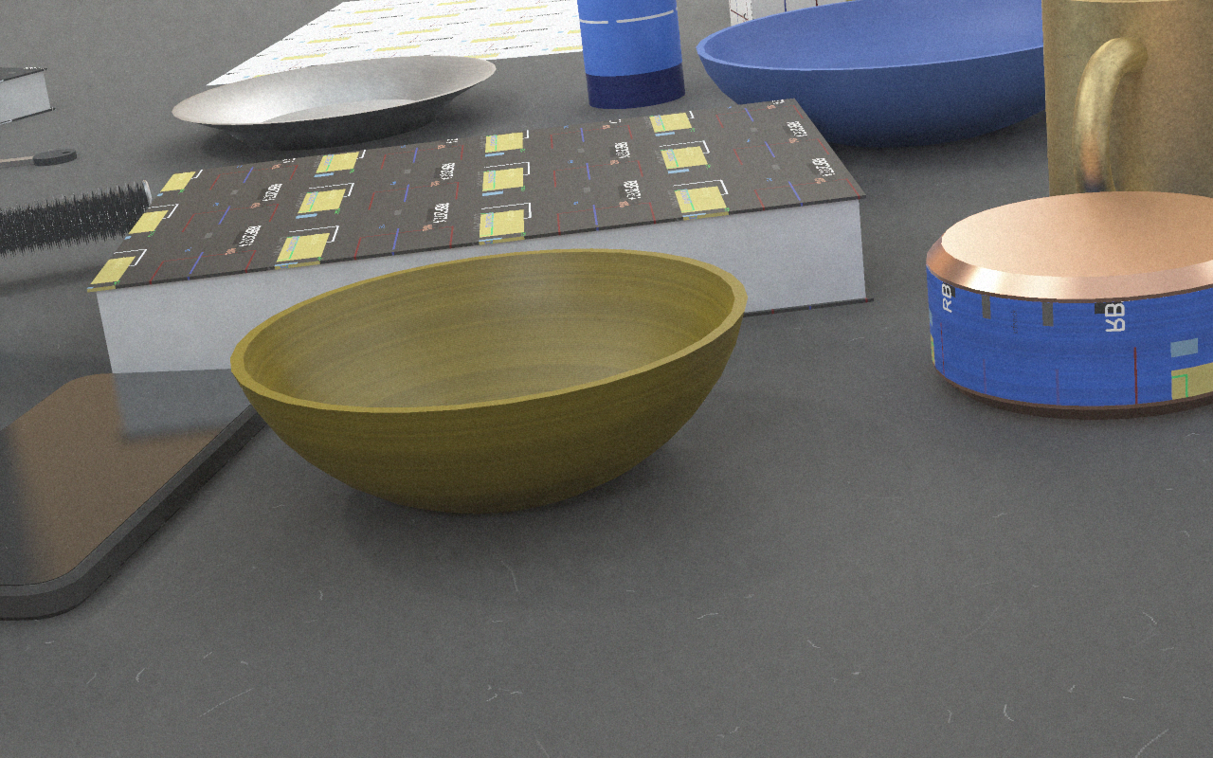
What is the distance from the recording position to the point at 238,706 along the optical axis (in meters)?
0.37

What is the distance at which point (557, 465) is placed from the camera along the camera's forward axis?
0.42 meters

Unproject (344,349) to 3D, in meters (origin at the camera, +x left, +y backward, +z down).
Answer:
(0.066, -0.498, -0.008)

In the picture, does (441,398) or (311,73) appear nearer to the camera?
(441,398)

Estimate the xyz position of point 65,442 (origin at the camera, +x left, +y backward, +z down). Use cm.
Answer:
(13.8, -50.3, 1.6)

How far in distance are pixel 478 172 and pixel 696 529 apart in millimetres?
246

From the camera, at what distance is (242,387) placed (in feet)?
1.45

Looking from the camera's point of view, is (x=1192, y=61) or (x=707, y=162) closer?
(x=1192, y=61)

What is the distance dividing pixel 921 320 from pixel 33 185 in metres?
0.48

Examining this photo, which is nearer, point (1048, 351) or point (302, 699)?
point (302, 699)

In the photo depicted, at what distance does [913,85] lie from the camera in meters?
0.70

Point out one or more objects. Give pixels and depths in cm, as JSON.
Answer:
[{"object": "can", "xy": [1077, 305], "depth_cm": 44.8}, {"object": "phone", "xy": [106, 477], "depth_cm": 47.6}]

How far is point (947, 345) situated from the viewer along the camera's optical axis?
481 mm

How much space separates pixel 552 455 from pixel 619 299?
9.7cm

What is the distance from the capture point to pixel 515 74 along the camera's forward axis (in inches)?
39.44

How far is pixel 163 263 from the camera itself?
0.57 meters

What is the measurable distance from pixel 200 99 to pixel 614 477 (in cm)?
54.4

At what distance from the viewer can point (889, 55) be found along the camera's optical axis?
2.755 feet
